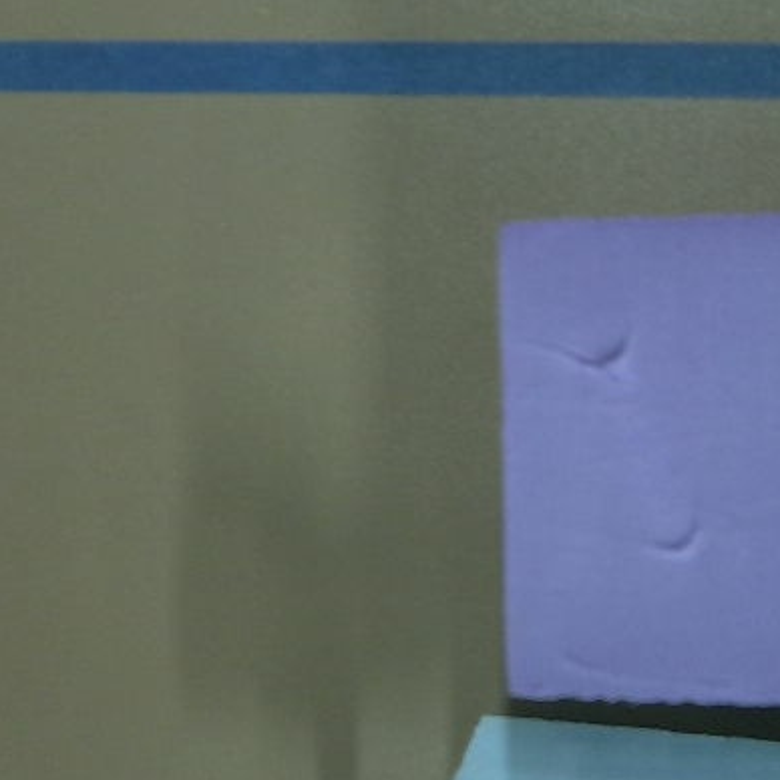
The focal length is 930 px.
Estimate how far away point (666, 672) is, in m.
0.116
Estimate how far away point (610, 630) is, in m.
0.117
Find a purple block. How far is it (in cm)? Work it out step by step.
Location: (758, 477)
Opposite edges: (752, 218), (759, 705)
Size in the image = √((759 - 752)² + (705 - 218)²) = 487 px
Real size ≈ 6.0 cm
Depth = focal length · real size / size in the image = 930 · 6.0 / 487 = 11.5 cm
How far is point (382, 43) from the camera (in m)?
0.181
